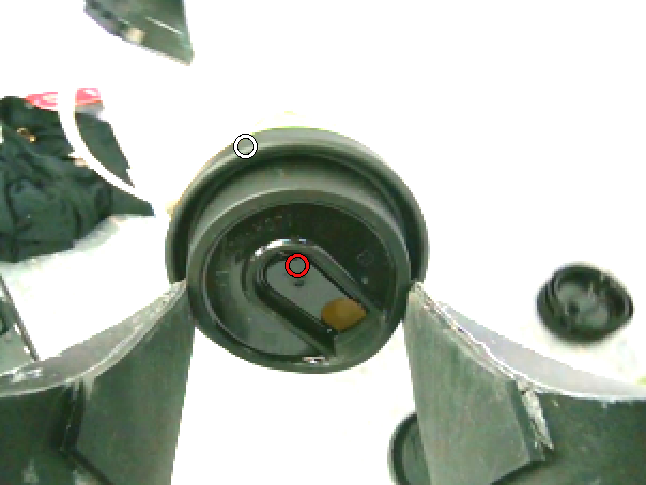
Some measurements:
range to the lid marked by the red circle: 14.0 cm.
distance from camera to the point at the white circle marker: 13.3 cm.
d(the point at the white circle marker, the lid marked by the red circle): 3.9 cm.
